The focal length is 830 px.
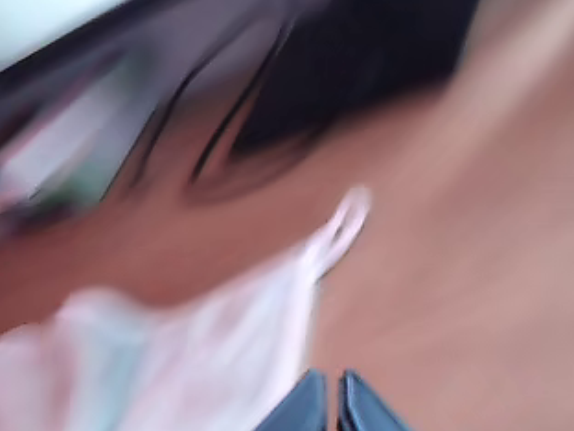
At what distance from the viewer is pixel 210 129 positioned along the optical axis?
2.028ft

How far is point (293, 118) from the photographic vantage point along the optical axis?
52.7cm

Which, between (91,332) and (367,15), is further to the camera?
(367,15)

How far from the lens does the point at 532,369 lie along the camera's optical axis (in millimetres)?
270

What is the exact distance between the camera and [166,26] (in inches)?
28.37

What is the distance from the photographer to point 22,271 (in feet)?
2.161

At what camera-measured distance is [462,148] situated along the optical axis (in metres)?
0.388

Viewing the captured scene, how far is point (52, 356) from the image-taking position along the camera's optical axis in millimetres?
440

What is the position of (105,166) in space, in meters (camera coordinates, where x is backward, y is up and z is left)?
(-0.692, 0.040, 0.149)

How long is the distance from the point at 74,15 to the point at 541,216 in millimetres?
407

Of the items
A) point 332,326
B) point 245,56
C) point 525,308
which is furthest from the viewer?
point 245,56

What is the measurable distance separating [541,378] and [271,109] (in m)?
0.329

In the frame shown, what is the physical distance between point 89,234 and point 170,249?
131 mm

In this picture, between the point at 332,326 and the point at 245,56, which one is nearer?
the point at 332,326

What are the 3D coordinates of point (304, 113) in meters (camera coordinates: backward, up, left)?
(-0.520, 0.064, -0.011)

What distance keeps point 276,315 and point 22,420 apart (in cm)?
15.0

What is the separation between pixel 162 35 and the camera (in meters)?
0.724

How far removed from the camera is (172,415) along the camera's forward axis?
387 millimetres

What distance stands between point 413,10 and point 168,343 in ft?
0.840

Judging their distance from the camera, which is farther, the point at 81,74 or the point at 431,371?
the point at 81,74

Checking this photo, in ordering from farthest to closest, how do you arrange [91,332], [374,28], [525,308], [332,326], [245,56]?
1. [245,56]
2. [374,28]
3. [91,332]
4. [332,326]
5. [525,308]

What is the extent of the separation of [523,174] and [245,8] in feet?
1.302

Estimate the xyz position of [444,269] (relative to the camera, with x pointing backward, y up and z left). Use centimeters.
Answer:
(-33.4, -2.2, -6.4)
